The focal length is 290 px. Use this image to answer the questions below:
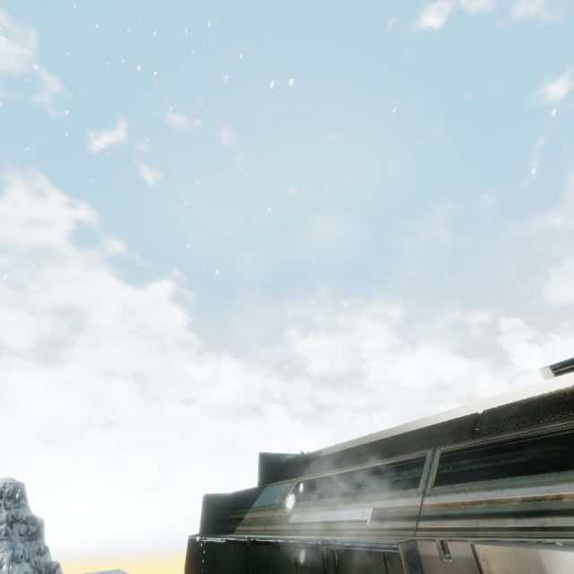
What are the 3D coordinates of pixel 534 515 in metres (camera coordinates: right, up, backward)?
(2.19, -2.02, -2.54)

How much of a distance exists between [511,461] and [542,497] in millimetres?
5600

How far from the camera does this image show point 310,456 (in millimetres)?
9141

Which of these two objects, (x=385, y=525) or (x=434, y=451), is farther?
(x=434, y=451)

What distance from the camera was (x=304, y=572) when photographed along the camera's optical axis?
13.1 feet

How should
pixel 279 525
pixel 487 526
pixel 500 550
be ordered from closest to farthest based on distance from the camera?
1. pixel 500 550
2. pixel 487 526
3. pixel 279 525

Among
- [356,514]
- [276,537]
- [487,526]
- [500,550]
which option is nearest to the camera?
[500,550]

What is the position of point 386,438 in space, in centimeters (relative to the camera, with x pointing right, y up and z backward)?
(235, -358, -680)

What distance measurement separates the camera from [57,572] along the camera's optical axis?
30.1ft

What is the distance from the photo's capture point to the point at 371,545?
10.8 ft

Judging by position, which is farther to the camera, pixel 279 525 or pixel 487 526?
pixel 279 525

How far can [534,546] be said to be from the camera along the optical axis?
2.06m

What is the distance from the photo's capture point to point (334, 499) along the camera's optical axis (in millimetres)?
4816

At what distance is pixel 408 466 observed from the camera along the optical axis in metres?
8.50

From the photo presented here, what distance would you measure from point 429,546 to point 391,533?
541 mm

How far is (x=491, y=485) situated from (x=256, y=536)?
13.8 ft

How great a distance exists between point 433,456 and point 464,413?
7.45ft

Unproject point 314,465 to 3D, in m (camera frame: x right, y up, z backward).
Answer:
(0.77, -5.04, -8.12)

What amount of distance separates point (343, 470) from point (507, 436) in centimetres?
297

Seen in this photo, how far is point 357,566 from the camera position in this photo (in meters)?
3.36

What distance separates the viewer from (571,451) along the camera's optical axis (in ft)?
19.7

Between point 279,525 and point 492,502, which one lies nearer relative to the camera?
point 492,502

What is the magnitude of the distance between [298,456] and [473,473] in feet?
16.8
